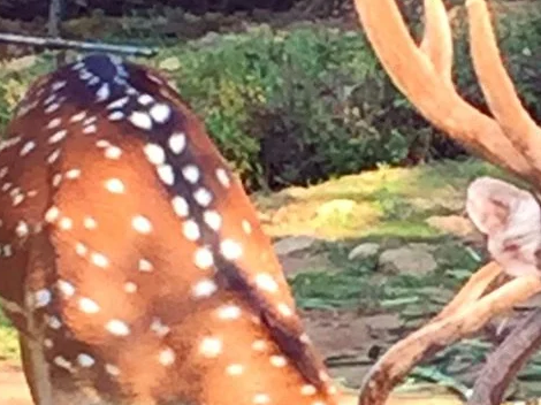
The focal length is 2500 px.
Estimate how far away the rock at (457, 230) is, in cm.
1093.8
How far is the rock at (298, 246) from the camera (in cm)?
1076.6
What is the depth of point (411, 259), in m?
10.414
